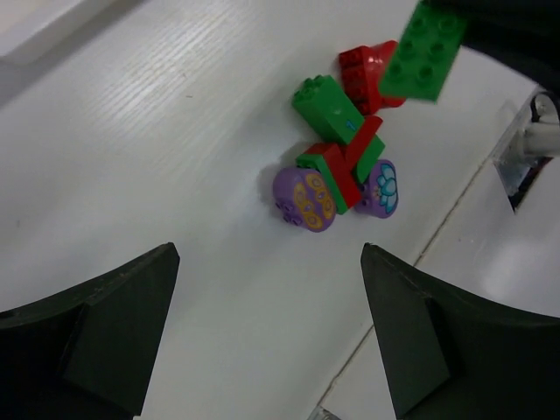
Compared with the fingertips, the green brick at (316, 162) sits off to the side by 4cm right.
The side of the gripper that the green lego at (418, 69) is on is the right.
From where the picture was taken, the green lego at (418, 69) is about 18cm away.
Along the gripper's pointing direction, the green brick at (316, 162) lies ahead of the fingertips by 15cm.
